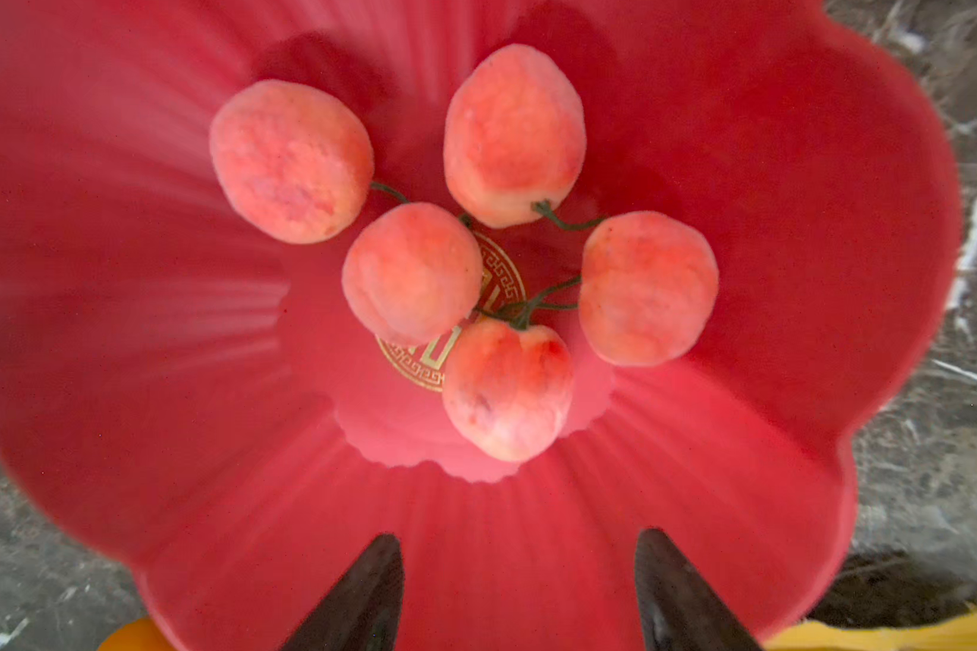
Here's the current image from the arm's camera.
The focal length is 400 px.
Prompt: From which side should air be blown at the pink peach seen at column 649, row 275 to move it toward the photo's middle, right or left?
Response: Right

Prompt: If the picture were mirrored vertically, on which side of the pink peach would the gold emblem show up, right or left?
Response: Left

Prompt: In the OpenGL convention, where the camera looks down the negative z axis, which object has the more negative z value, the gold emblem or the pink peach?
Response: The gold emblem

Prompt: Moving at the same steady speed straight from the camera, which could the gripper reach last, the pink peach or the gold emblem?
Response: The gold emblem

